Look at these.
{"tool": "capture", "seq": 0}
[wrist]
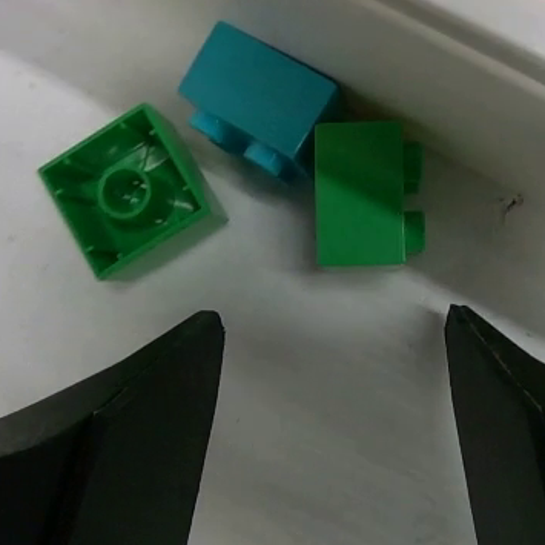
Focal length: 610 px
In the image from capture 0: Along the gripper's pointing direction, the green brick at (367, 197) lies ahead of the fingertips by 1.1 cm.
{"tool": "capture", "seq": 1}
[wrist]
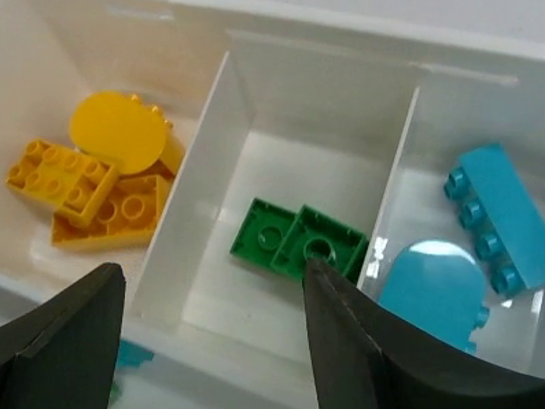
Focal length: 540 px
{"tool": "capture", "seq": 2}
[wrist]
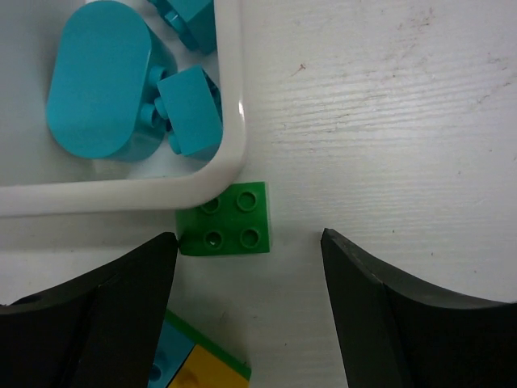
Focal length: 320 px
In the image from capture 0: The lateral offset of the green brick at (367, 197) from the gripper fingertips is 0.8 cm right.
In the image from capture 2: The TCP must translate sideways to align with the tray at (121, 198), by 2.5 cm left.
